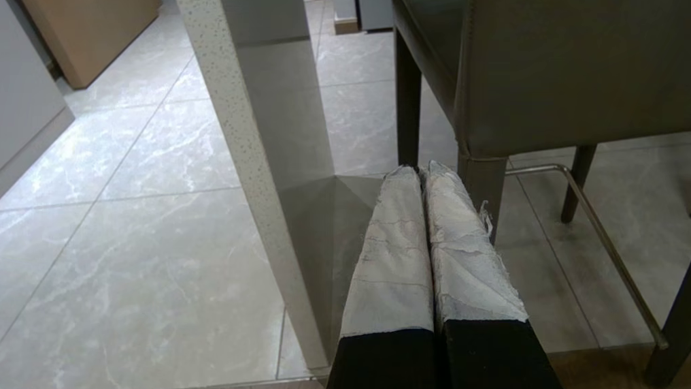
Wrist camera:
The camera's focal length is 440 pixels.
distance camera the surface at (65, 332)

about 39.3 inches

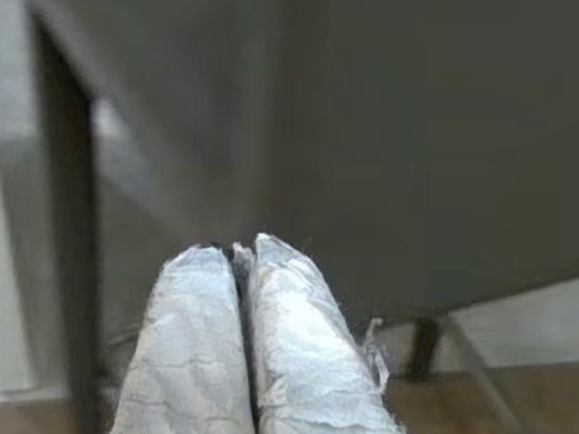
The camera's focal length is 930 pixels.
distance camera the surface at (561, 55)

about 12.8 inches

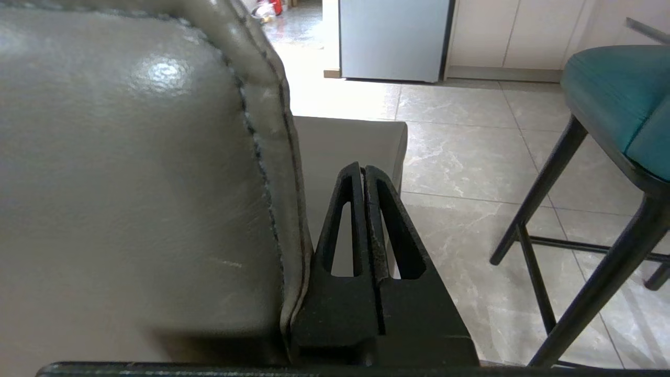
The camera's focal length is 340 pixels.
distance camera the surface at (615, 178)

about 52.3 inches

